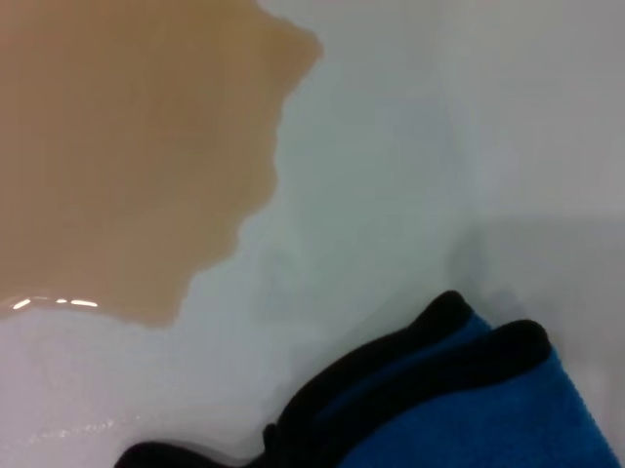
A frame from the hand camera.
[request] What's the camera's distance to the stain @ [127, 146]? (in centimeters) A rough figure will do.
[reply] I'd estimate 20 cm.
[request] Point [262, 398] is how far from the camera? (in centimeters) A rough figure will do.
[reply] Somewhere near 20 cm.
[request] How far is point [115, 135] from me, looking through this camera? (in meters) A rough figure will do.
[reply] Around 0.20 m.
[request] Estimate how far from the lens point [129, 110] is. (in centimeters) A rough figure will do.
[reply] Estimated at 20 cm.
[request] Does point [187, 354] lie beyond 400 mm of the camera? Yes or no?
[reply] no
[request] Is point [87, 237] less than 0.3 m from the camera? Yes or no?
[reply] yes
